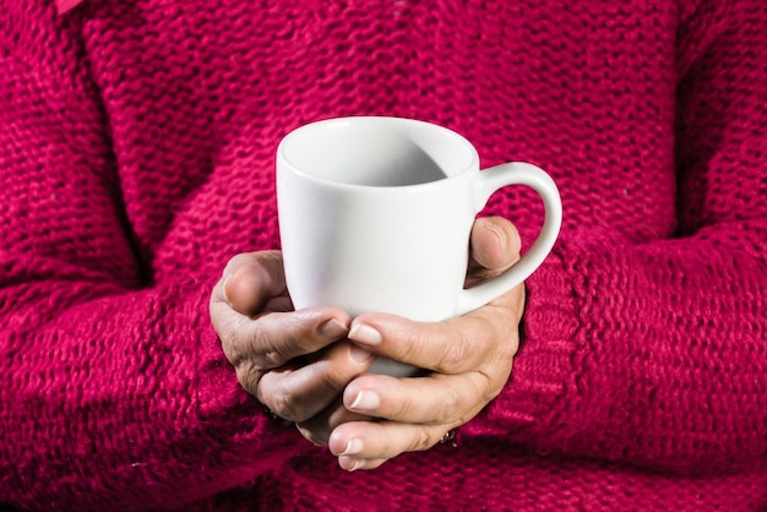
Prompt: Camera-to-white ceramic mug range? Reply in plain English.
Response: Roughly 52.6 cm from the viewpoint.

